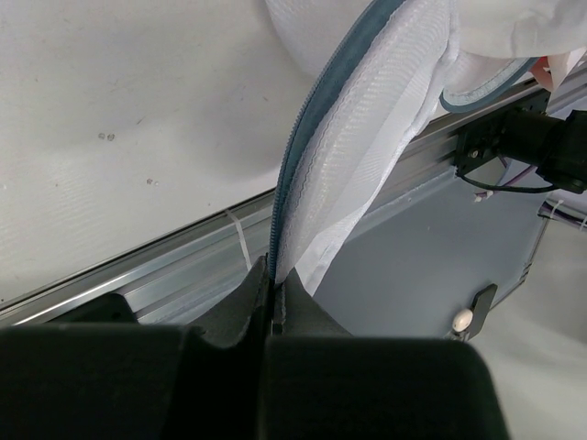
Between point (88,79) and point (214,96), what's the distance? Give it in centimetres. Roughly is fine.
8 centimetres.
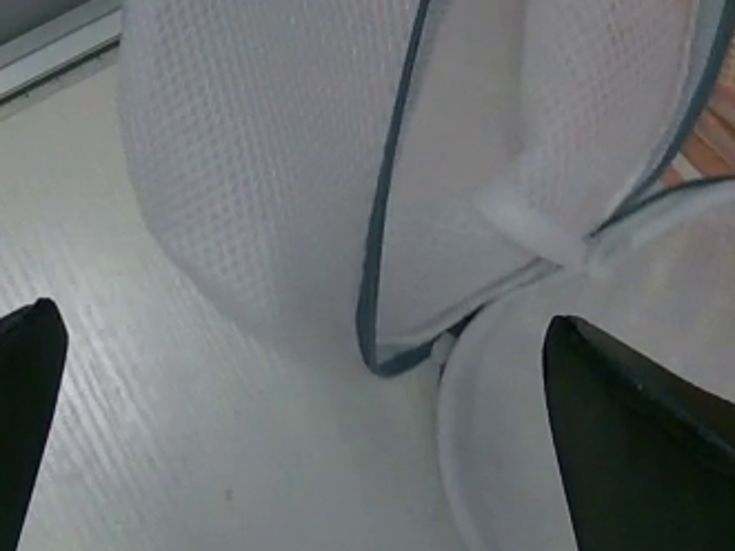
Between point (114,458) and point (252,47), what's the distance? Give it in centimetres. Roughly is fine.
15 centimetres.
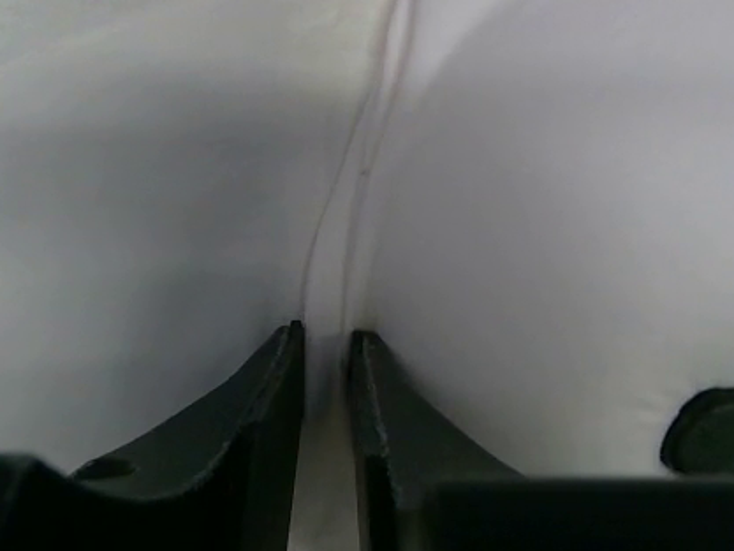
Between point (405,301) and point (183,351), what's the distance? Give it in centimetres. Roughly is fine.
5 centimetres.
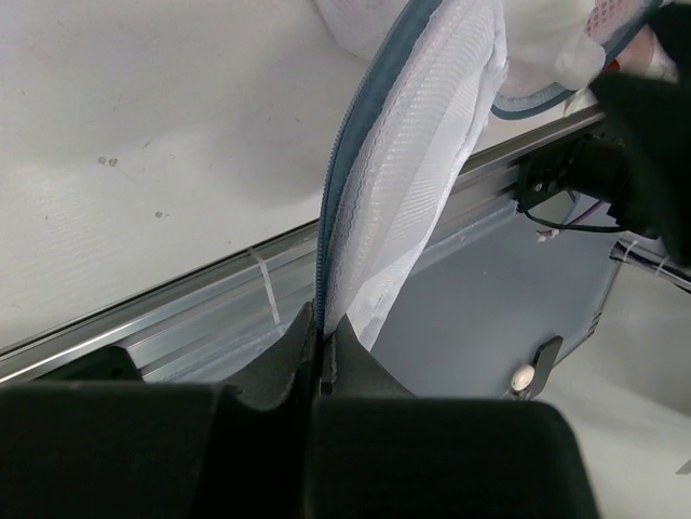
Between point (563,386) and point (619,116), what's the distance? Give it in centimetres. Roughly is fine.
114 centimetres.
